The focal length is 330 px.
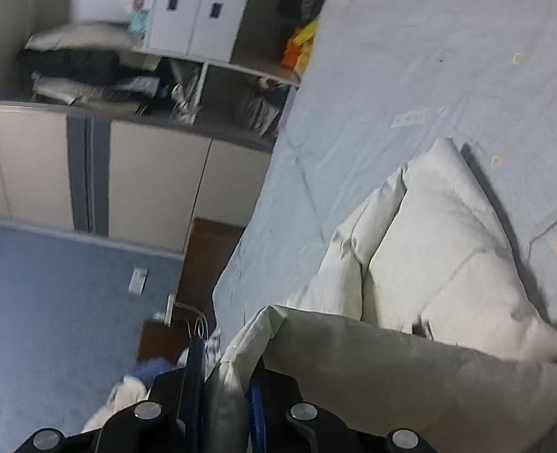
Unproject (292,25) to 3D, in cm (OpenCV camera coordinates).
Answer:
(12.1, -112.2, 163.1)

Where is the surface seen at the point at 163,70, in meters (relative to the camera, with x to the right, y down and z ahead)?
(-0.532, -0.790, 1.463)

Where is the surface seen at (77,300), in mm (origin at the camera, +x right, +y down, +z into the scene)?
(-1182, 418, 1684)

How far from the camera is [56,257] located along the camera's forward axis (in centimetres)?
182.0

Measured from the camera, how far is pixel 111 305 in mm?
1757

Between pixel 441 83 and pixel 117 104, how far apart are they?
157.2 centimetres

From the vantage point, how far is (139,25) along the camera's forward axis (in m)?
1.348

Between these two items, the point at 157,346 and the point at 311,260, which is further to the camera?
the point at 157,346

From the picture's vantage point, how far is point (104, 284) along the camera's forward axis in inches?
72.12

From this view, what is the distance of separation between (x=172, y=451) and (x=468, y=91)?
1.326 ft

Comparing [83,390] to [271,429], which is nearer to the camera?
[271,429]

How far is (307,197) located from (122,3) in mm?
1570

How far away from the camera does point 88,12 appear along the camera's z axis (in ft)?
4.504

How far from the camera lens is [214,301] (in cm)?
158.3

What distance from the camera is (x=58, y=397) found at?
1261mm

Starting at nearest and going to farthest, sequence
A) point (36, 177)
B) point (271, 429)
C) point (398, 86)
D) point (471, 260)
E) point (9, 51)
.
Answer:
point (271, 429) → point (471, 260) → point (398, 86) → point (9, 51) → point (36, 177)

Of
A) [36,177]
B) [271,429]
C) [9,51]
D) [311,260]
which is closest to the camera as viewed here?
[271,429]

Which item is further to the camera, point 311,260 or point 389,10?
point 311,260

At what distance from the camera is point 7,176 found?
1574mm

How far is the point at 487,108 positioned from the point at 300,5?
64.24 inches

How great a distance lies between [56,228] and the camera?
192.3 cm

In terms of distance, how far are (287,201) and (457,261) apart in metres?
0.644

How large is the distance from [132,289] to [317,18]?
1.856m
